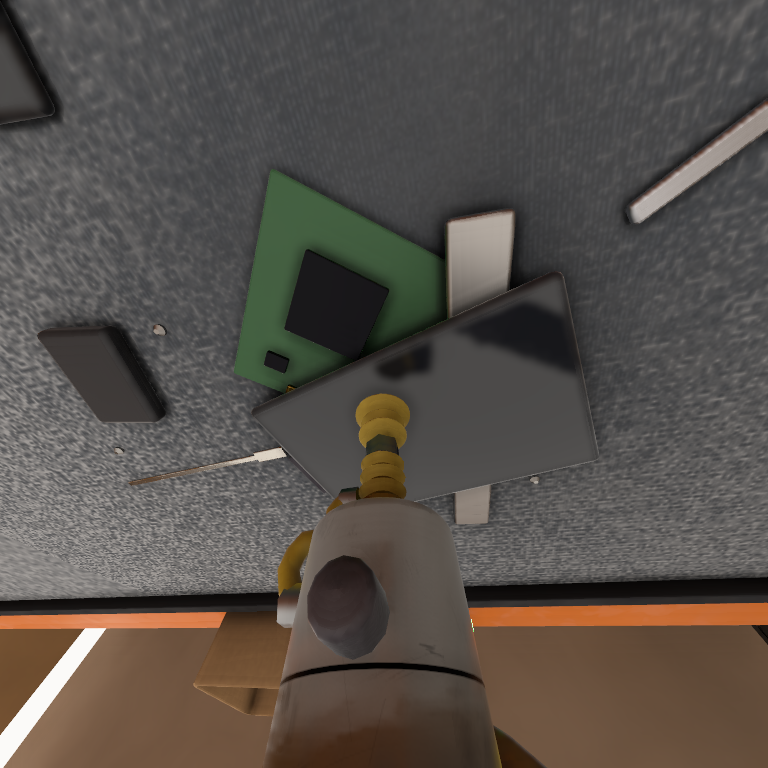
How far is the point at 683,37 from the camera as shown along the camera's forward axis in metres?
0.090

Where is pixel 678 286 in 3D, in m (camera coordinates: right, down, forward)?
(0.139, -0.046, 0.128)

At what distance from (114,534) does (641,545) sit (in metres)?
0.504

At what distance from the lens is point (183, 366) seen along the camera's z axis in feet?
0.558

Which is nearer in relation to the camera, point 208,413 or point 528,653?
point 208,413

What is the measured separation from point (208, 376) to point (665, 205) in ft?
0.802

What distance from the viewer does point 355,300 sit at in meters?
0.134

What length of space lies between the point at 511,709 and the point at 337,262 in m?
1.622

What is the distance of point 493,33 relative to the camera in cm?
9.2

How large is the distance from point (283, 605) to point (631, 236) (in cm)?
18.7

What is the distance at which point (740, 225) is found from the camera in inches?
4.49

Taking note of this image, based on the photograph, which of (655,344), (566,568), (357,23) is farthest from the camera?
(566,568)

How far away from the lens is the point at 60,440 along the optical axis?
0.213 meters

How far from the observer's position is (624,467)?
7.35 inches

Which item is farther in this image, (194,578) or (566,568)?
(194,578)

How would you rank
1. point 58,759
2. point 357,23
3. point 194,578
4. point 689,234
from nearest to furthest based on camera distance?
point 357,23 < point 689,234 < point 194,578 < point 58,759

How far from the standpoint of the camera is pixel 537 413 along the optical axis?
14.5 cm

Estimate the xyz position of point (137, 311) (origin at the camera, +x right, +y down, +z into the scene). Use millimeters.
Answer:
(-140, -41, 153)

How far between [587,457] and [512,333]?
97 mm

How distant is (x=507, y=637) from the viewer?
1.173 meters

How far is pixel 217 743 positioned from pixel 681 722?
172.1 centimetres

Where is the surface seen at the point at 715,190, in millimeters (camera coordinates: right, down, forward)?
(134, -78, 109)

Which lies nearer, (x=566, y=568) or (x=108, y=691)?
(x=566, y=568)
